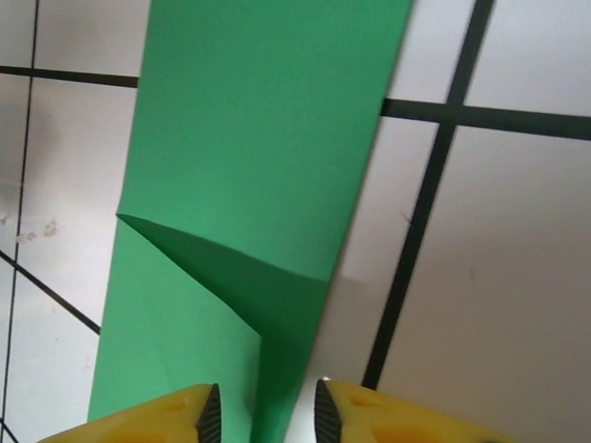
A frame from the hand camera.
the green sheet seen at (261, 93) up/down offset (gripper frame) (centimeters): 6 up
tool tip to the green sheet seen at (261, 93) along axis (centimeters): 5
